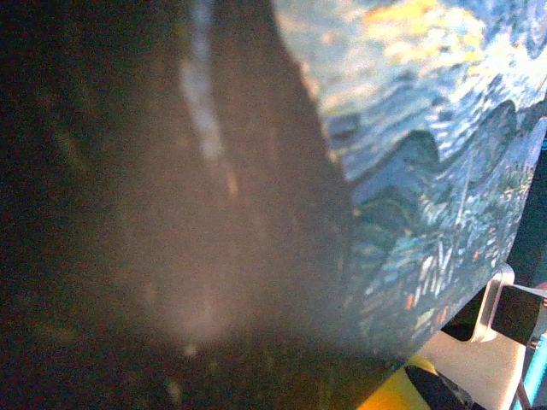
How far do you reckon the spot at pixel [427, 128] is from the spot at pixel [64, 95]? In cm, please. Tell me briefly.
=> Best guess: 5.5 centimetres.
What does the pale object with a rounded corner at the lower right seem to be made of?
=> Smooth plastic or metal
What's the distance between the spot at pixel [343, 223] and the spot at pixel [459, 131]? In cm, please. Tell me briefly.
=> About 3.5 centimetres, straight-line.
Let me know the depth of the spot at pixel [427, 128]. In cm, please. Tell me briefly.
=> Maybe 5.9 centimetres.
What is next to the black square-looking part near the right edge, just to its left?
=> A pale object with a rounded corner is next to the black part.
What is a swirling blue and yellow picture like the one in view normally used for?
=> It is normally used as decoration to be looked at.
